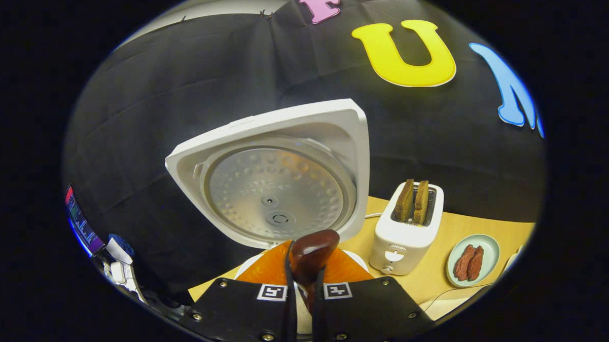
Q: How far would I have to move to get from the surface at (258, 69) to the surface at (195, 248) in a straight line in mm? Answer in a sentence.
A: Going straight from the surface at (258, 69) to the surface at (195, 248) covers 1214 mm.
Q: How far does the camera sit from the surface at (181, 119) in mm? Answer in a sentence.
A: From the viewpoint of this photo, the surface at (181, 119) is 585 mm away.
Q: Depth estimate for the surface at (314, 145), please. [mm] Tell me briefly.
A: The surface at (314, 145) sits 138 mm from the camera.
Q: Which of the surface at (390, 268) and the surface at (335, 61) is the camera farther from? Answer in a sentence.
A: Comparing the surface at (390, 268) with the surface at (335, 61), the object at greater depth is the surface at (335, 61).
Q: Looking at this photo, what's the depth of the surface at (258, 69) in mm? Answer in a sentence.
A: The estimated depth of the surface at (258, 69) from the camera is 668 mm.
Q: What distance is the surface at (195, 248) from the camera at in mm? Tell me briefly.
A: The surface at (195, 248) is at a depth of 705 mm.
